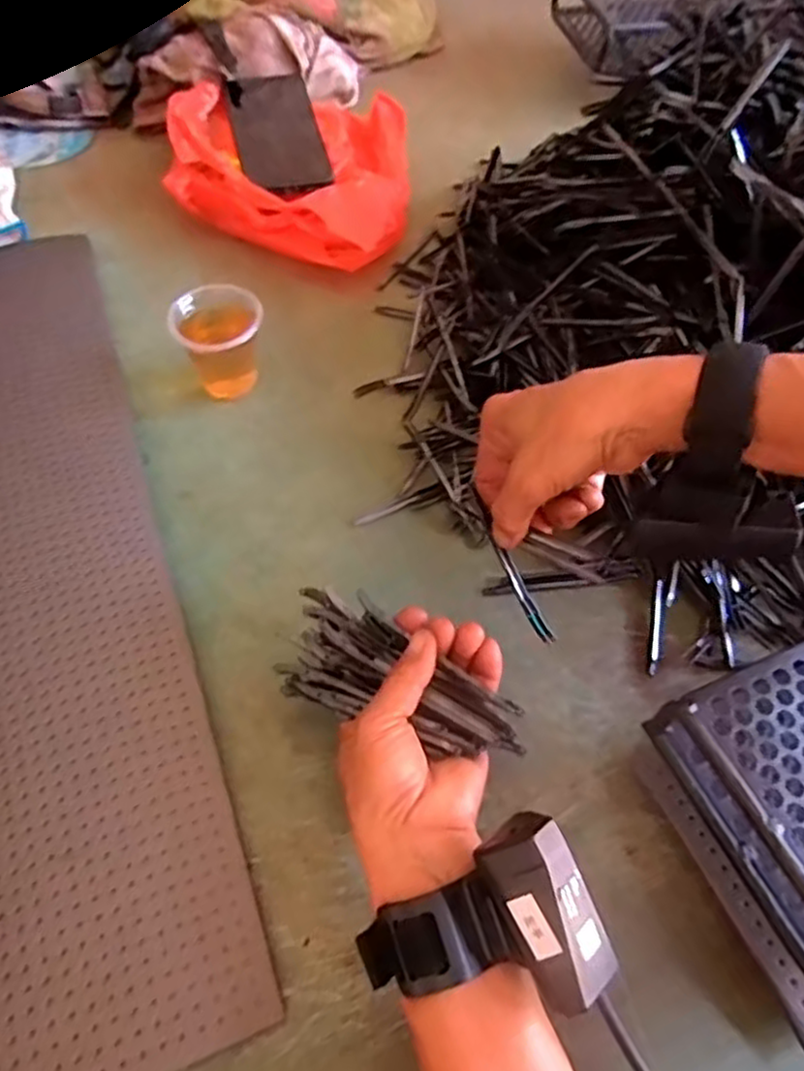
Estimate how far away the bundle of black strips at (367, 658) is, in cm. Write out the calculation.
Edges: (299, 653), (524, 750)
Actual span ≈ 12.5 cm
Span in pixels = √((524 − 299)² + (750 − 653)²) = 245 px
Focal length ≈ 720 px
Depth = focal length × actual span / span in pixels = 720 × 12.5 / 245 = 36.7 cm
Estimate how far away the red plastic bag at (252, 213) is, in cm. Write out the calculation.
Edges: (162, 177), (409, 176)
Actual span ≈ 22.0 cm
Span in pixels = √((409 − 162)² + (177 − 176)²) = 247 px
Depth = focal length × actual span / span in pixels = 720 × 22.0 / 247 = 64.1 cm
